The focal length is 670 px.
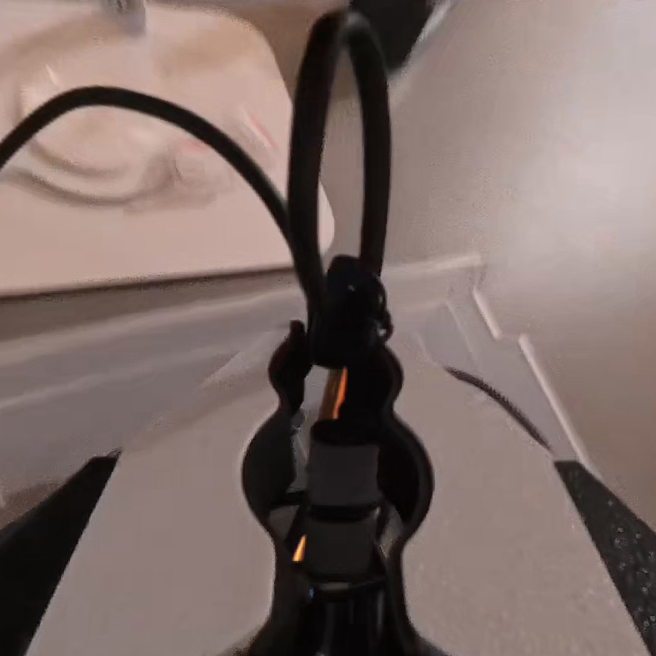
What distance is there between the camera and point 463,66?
0.479 meters

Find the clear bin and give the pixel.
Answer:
(21, 429)

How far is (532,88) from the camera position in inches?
19.56

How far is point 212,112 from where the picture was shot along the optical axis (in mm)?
374

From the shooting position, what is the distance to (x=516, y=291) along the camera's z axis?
400mm

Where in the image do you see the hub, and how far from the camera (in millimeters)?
(343, 498), 130 millimeters

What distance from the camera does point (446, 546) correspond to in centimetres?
7.9

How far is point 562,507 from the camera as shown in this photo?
8.5 centimetres
